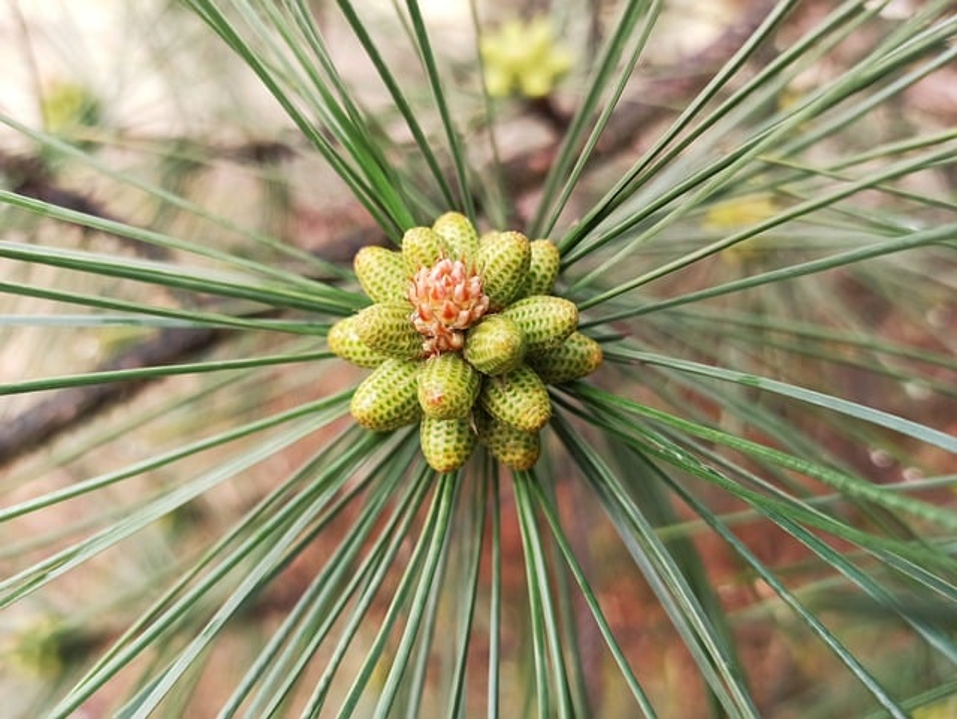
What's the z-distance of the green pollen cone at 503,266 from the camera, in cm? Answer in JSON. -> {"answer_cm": 19.6}
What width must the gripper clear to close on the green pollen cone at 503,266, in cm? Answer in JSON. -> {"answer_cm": 0.8}
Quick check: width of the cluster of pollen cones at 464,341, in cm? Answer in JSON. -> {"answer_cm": 4.3}
